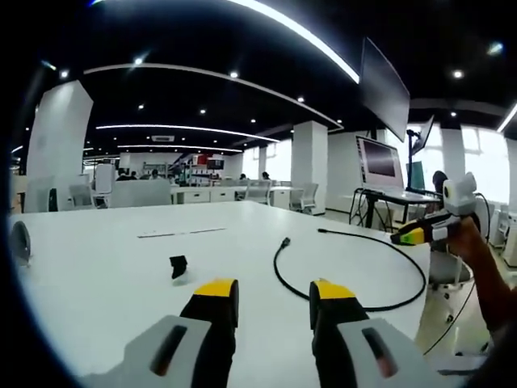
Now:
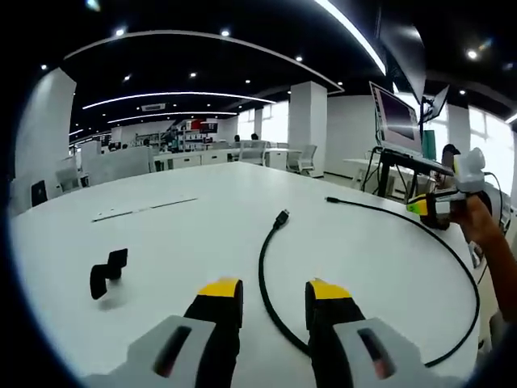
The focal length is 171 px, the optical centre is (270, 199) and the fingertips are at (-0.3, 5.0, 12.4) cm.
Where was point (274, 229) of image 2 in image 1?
[281, 248]
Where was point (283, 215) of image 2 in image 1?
[287, 239]
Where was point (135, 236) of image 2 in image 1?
[181, 251]
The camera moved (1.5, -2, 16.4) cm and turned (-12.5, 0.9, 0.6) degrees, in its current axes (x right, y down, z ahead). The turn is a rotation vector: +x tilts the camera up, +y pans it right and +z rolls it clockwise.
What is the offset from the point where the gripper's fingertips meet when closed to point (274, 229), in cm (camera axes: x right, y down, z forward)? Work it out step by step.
Match in image 1: (281, 248)
Lens distortion: too large to triangulate
Depth: about 25.4 cm
Right of the camera = (x - centre x) * depth / focal length = (274 - 270) * 25.4 / 171 = 0.6 cm
Down from the camera = (y - centre y) * depth / focal length = (229 - 199) * 25.4 / 171 = 4.5 cm
From the fingertips = (right, down, depth) - fingertips = (0.6, 4.5, 25.4) - (-0.3, 5.0, 12.4) = (0.9, -0.5, 13.0) cm
Would closing now pinch that exact spot? no
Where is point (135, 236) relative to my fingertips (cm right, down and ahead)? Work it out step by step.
Match in image 1: (181, 251)
Lens distortion: too large to triangulate
Depth: about 21.1 cm
Right of the camera: about -22.3 cm
Down from the camera: about 6.1 cm
From the fingertips = (right, down, depth) - fingertips = (-22.3, 6.1, 21.1) - (-0.3, 5.0, 12.4) = (-22.0, 1.1, 8.7) cm
Would closing now pinch that exact spot? no
